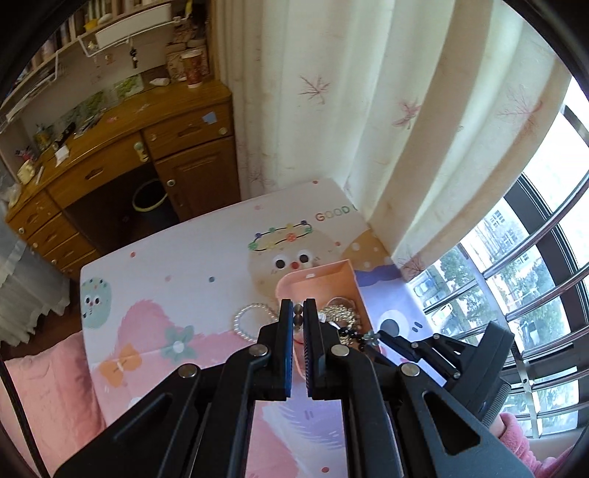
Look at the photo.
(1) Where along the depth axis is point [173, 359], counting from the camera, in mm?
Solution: Approx. 309 mm
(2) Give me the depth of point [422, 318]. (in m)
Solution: Approx. 0.374 m
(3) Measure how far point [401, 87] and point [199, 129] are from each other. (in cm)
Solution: Approx. 71.7 cm
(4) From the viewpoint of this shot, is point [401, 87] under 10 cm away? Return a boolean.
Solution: False
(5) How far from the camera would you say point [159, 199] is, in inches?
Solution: Approx. 41.9 in
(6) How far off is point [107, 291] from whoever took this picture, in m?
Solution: Approx. 0.347 m
